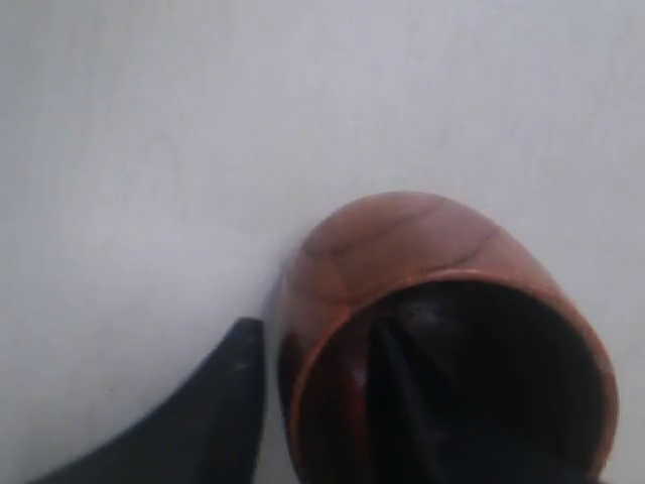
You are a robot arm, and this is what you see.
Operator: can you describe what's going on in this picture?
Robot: a reddish-brown cup with wood-like grain sits on a plain pale surface, with its dark opening showing. two blurry dark gripper fingers reach in from the bottom, one beside the cup and the other over its opening.
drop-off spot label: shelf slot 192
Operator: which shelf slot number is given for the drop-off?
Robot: slot 192
Operator: Distance of the wooden cup at pixel (404, 243) from the lens? Tell me briefly.
Robot: Maybe 10.5 centimetres.
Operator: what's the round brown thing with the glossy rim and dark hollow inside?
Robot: it looks like a wooden cup.
